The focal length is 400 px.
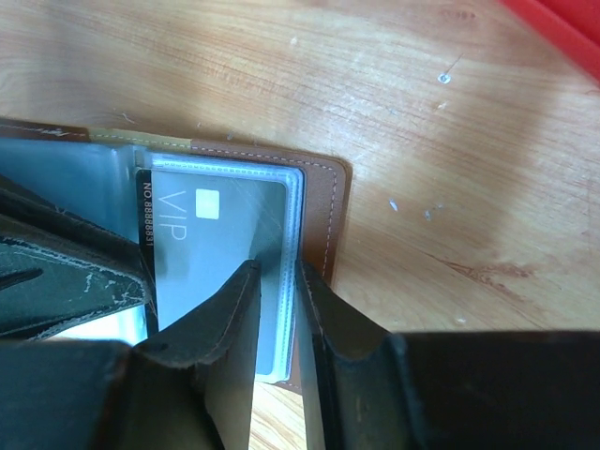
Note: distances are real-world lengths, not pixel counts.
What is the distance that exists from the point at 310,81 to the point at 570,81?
70mm

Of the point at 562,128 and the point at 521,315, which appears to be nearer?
the point at 562,128

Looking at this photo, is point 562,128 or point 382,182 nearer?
point 562,128

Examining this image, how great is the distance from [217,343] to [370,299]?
0.274 feet

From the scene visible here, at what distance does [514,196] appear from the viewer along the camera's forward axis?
115 millimetres

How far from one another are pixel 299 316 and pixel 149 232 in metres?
0.067

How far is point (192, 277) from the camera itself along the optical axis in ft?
0.523

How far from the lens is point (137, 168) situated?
0.152 m

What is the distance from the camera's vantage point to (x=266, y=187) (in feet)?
0.463

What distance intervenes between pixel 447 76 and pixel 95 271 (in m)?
0.124

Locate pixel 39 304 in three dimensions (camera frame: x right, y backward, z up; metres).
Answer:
(-0.085, -0.126, -0.026)

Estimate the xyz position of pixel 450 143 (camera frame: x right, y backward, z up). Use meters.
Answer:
(0.043, -0.118, 0.023)

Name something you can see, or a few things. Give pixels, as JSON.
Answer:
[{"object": "sleeve", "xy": [292, 280]}]

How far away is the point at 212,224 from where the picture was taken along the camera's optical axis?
0.492ft

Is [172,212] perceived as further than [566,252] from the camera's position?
Yes

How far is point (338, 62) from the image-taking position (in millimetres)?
123

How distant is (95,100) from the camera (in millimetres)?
172

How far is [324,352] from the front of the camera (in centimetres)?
7.0
